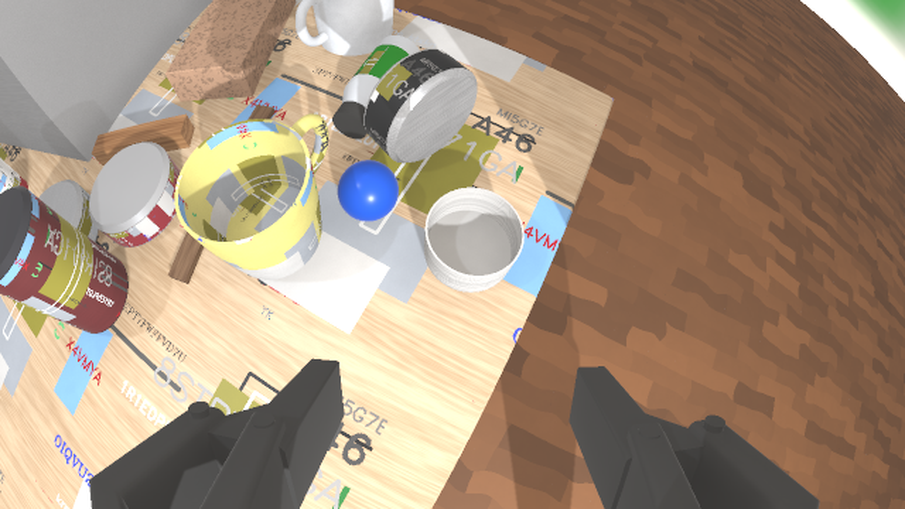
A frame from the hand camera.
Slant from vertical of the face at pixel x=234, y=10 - 90 deg
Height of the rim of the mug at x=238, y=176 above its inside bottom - 7 centimeters
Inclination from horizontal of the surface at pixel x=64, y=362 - 0 deg
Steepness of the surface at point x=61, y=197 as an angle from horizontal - 0 deg
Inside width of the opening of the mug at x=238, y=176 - 8 centimeters
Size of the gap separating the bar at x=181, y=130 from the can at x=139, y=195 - 1 centimeter
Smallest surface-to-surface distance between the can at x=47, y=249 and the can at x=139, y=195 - 1 centimeter
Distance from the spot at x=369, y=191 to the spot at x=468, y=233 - 8 centimeters
